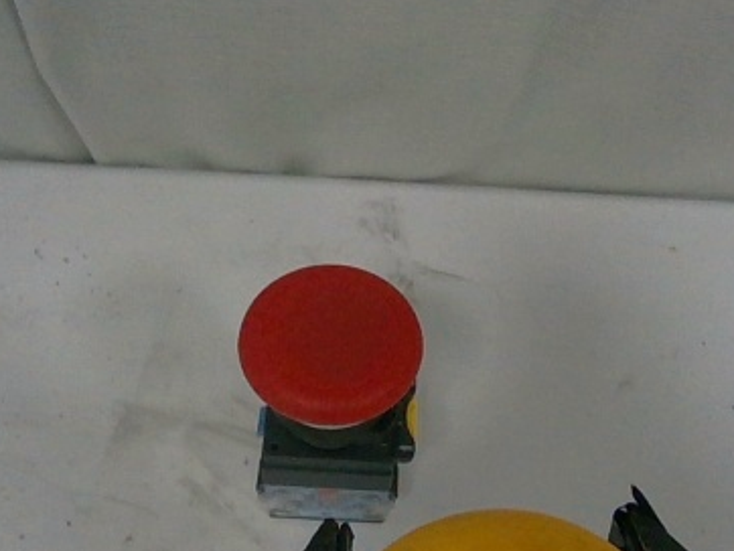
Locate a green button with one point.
Not in this picture
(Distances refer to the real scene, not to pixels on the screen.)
Work out how far the spot at 710,23 is from the spot at 664,43.
Approximately 1.2 cm
Say how far the spot at 570,77 is from the spot at 21,475.
Approximately 18.9 cm
